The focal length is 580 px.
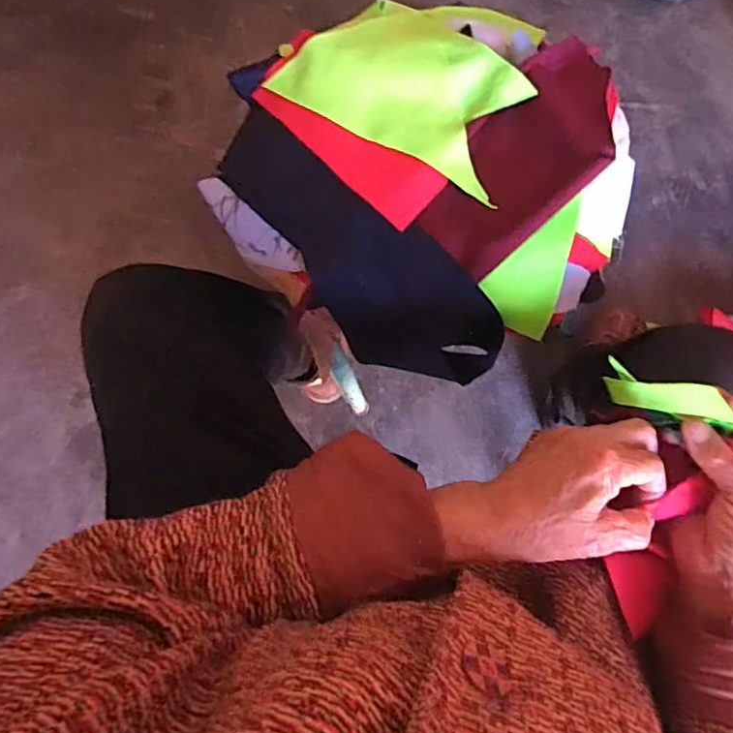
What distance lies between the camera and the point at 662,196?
0.849m

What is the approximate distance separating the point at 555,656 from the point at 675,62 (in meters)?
0.968

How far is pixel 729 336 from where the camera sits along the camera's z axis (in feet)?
1.372

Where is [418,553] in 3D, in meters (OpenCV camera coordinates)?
(0.031, 0.102, 0.322)

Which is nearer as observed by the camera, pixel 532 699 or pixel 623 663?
pixel 532 699

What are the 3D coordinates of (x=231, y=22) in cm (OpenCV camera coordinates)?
(-23.0, -61.0, 104.5)

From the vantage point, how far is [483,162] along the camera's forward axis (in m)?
0.439

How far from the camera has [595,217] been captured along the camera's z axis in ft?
1.483

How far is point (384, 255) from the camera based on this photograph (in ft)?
1.472

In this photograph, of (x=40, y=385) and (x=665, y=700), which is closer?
(x=665, y=700)

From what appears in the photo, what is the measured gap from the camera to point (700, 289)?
834mm

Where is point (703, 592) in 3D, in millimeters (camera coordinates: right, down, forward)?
(203, 134, 331)

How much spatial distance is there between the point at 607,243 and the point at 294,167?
10.16 inches

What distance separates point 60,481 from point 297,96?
0.703 m

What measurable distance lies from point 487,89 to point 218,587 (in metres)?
0.394

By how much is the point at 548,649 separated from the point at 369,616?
0.298 ft

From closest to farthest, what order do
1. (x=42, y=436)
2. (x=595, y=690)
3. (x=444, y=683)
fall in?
(x=444, y=683) → (x=595, y=690) → (x=42, y=436)

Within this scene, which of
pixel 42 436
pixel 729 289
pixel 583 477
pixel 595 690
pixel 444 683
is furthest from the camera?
pixel 42 436

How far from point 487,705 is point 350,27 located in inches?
19.15

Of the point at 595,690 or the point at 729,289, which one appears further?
the point at 729,289

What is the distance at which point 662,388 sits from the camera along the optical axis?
0.349m

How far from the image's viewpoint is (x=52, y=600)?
0.925 ft

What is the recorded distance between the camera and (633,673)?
33.7 cm
